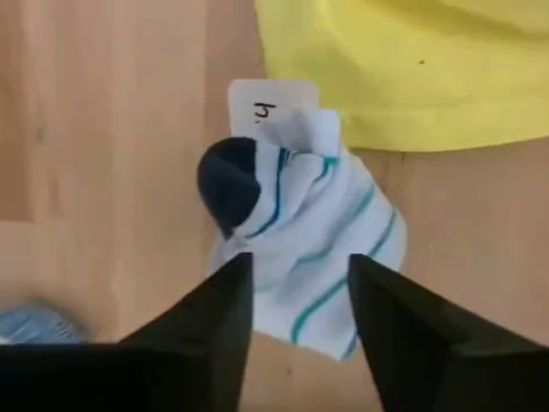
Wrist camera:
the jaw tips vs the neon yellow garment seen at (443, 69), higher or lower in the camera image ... lower
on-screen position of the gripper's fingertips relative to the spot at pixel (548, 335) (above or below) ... above
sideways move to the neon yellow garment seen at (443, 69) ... 5.3 centimeters right
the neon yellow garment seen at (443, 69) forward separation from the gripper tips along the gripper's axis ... 5.1 centimeters
